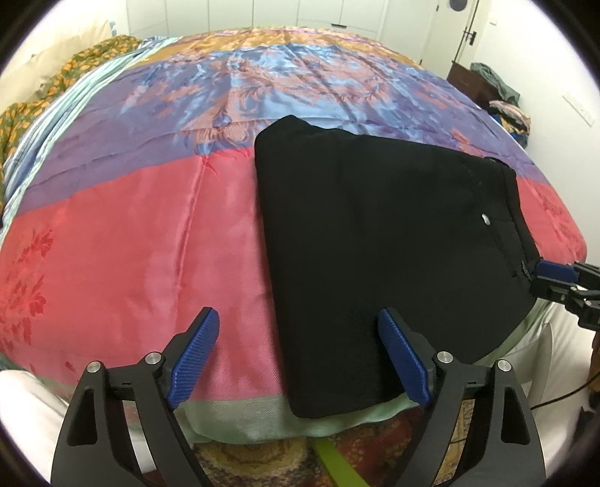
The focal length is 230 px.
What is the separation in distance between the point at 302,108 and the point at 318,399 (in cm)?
35.8

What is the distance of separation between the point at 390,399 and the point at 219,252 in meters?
0.157

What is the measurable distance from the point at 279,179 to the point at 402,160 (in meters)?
0.108

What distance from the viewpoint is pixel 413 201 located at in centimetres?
15.9

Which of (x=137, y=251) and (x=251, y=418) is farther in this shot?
(x=137, y=251)

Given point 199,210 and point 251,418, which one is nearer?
point 251,418

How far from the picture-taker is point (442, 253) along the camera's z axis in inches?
5.52

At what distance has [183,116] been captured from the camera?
0.943 feet

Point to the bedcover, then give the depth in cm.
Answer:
[131, 244], 17.3 cm

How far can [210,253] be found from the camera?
17.5cm

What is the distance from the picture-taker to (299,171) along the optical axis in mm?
177

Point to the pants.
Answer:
(375, 262)

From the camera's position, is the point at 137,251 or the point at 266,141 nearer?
the point at 137,251

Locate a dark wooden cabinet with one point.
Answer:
[474, 83]

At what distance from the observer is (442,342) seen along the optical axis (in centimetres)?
11.1

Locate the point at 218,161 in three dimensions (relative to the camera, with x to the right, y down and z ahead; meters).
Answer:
(-0.086, -0.095, 0.233)

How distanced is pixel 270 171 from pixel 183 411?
0.635ft

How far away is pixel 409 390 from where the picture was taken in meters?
0.066

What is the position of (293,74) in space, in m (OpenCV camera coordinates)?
(-0.006, -0.363, 0.387)

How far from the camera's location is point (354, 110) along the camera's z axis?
0.319m
